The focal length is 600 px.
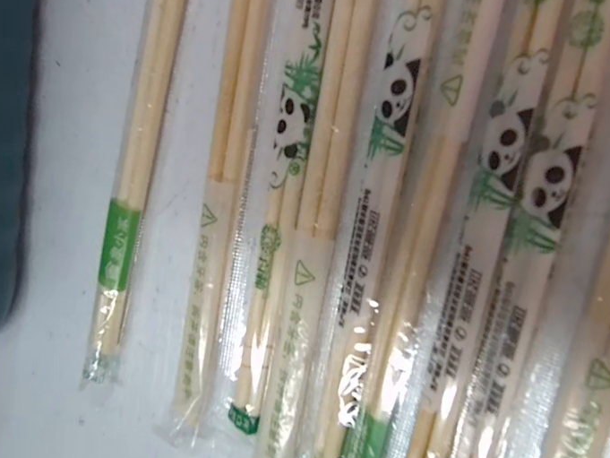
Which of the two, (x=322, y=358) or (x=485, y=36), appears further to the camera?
(x=322, y=358)

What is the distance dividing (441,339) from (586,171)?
0.052 meters

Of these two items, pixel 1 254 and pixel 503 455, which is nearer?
pixel 503 455

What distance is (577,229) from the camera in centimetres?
14.2

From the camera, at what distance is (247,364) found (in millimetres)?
188

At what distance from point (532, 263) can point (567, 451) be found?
4.2 centimetres

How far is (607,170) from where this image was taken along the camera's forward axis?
13.8 centimetres

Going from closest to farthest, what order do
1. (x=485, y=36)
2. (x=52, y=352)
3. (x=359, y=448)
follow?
(x=485, y=36), (x=359, y=448), (x=52, y=352)

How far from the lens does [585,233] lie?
141 millimetres

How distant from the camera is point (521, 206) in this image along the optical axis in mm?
146

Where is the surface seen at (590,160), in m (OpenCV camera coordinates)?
(0.066, -0.015, 0.140)

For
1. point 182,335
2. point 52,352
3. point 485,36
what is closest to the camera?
point 485,36

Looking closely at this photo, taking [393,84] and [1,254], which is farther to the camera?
[1,254]

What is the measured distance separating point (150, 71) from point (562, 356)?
0.143 metres

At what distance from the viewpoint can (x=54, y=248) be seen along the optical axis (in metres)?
0.225

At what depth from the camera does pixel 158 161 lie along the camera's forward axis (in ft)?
0.647

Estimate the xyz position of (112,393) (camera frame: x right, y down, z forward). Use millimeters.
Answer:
(-70, 55, 219)

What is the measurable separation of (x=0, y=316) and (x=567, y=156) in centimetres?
20.1

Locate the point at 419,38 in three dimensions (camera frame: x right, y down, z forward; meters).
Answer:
(0.029, -0.045, 0.151)

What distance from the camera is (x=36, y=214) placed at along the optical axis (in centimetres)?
22.7

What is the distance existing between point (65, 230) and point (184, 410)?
76mm

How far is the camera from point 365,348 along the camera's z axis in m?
0.168

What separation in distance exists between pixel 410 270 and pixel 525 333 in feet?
0.102
